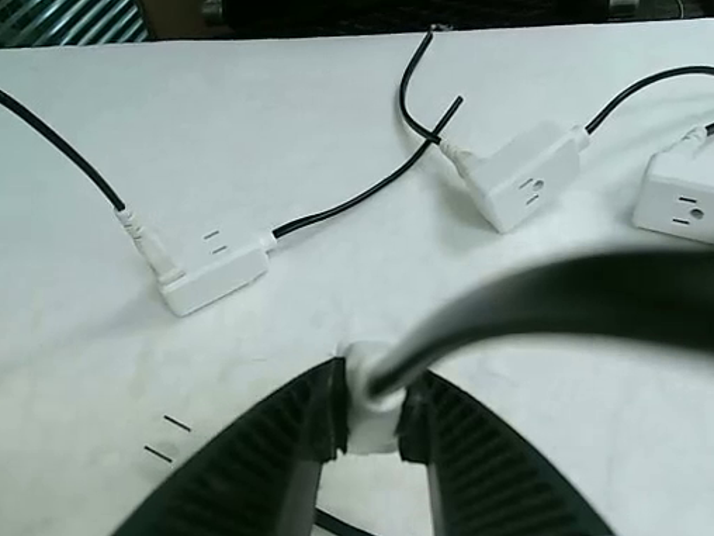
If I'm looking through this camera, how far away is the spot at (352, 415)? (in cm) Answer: About 12.6 centimeters.
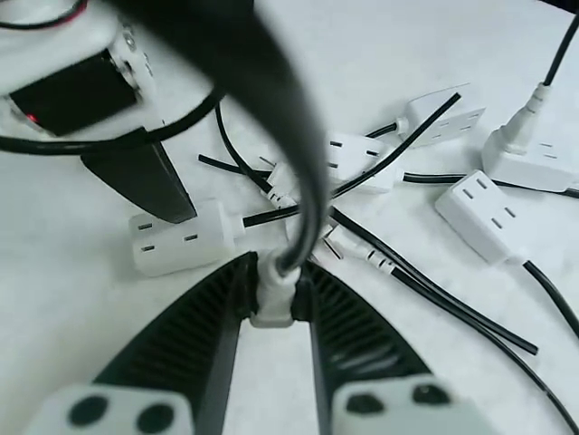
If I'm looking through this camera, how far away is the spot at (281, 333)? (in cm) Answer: About 20.1 centimeters.
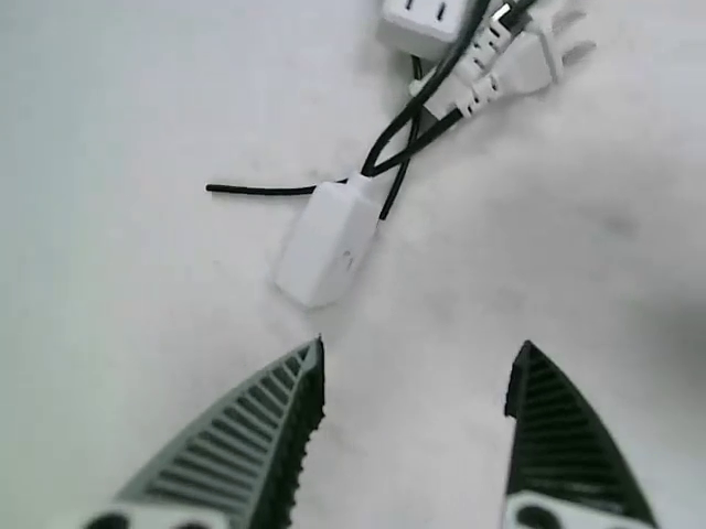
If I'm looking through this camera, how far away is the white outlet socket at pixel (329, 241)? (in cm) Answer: About 19.1 centimeters.
